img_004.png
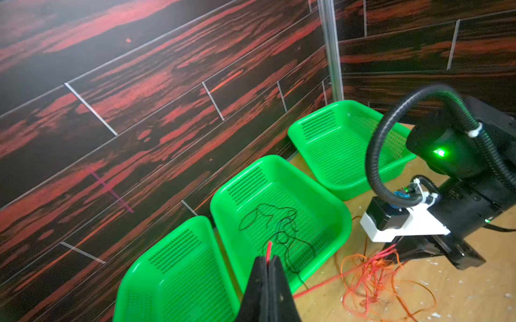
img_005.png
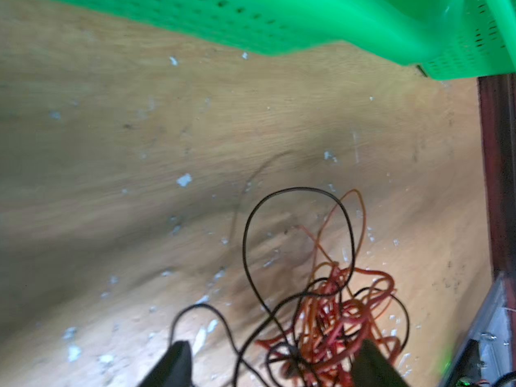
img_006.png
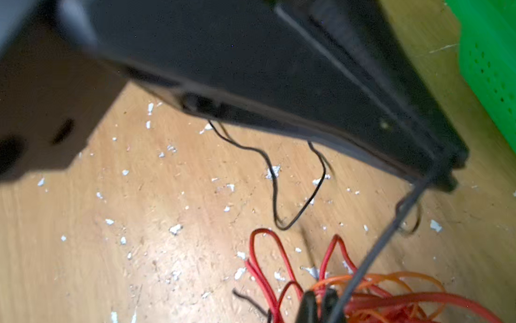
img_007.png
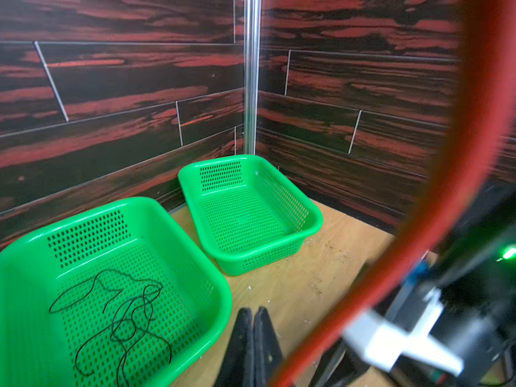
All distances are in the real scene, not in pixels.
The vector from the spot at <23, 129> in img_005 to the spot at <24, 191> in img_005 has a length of 2 centimetres.
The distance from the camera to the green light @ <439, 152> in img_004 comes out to 21 centimetres.
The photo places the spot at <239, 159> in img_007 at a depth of 69 centimetres.
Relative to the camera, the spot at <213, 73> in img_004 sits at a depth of 48 centimetres.
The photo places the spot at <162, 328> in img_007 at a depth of 35 centimetres.
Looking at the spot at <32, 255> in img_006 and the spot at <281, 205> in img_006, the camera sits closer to the spot at <281, 205> in img_006.
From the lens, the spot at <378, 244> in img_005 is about 26 centimetres away.
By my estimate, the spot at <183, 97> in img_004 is 45 centimetres from the camera.
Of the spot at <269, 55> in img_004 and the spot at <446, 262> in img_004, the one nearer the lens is the spot at <446, 262> in img_004.
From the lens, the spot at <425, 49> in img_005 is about 10 centimetres away.
